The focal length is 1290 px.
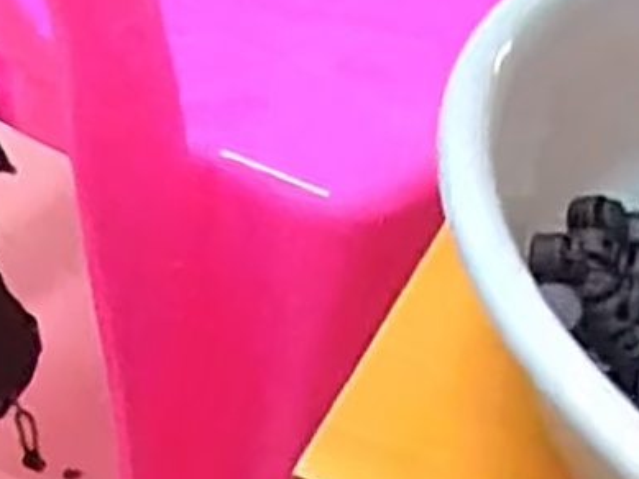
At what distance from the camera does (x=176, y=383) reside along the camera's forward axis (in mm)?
583

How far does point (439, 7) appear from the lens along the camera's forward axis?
2.789ft

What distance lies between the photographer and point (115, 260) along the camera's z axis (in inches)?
22.49

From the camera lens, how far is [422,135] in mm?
891

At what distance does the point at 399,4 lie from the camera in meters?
0.872

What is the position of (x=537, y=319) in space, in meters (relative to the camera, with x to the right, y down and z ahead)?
(0.050, 0.018, 0.303)

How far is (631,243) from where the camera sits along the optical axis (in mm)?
451

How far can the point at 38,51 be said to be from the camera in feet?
2.009

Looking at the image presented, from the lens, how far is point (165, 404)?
0.588 metres

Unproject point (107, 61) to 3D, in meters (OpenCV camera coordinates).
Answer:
(-0.087, -0.073, 0.521)

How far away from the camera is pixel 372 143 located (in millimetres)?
918

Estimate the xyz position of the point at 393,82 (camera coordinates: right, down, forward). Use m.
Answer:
(0.051, -0.109, 0.891)
